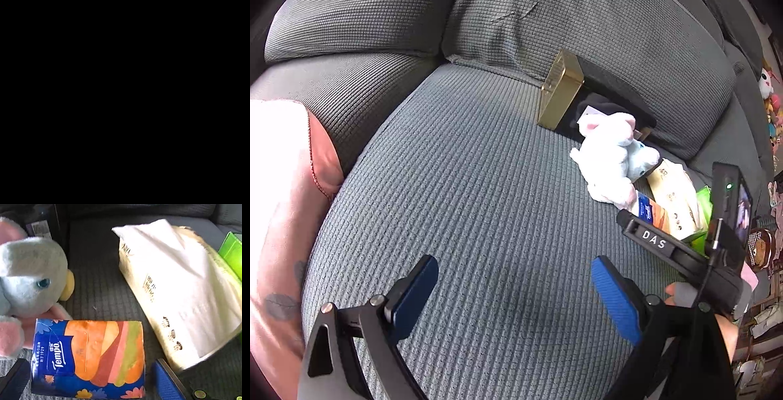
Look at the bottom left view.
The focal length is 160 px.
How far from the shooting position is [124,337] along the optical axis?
0.337 feet

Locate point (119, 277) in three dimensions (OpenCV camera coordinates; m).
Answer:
(-0.001, -0.027, 0.178)

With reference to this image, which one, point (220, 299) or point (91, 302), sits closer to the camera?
point (220, 299)

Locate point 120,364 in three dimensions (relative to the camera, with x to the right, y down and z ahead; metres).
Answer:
(0.001, 0.037, 0.094)

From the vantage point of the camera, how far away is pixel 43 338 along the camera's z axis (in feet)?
0.307

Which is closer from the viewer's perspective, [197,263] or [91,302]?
[197,263]

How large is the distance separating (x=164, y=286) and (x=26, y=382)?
11.0cm

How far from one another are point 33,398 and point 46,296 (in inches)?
3.23

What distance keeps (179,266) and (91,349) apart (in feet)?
0.247

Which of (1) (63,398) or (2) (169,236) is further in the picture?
(2) (169,236)

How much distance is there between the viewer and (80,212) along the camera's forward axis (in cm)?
23.7

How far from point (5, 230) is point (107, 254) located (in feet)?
0.410

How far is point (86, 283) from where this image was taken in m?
0.169

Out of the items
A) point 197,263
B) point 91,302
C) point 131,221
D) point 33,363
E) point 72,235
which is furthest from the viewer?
point 131,221

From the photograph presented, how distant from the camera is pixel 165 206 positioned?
0.883ft

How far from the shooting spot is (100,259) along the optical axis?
0.193m

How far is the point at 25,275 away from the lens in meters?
0.093

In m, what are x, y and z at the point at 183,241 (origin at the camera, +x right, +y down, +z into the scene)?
(0.056, -0.052, 0.130)

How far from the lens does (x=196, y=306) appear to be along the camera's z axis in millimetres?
79

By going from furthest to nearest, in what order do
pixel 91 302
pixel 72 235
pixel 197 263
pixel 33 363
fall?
pixel 72 235
pixel 91 302
pixel 197 263
pixel 33 363

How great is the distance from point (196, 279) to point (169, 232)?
6.6cm

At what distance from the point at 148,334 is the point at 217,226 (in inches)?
14.85

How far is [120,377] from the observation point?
91mm
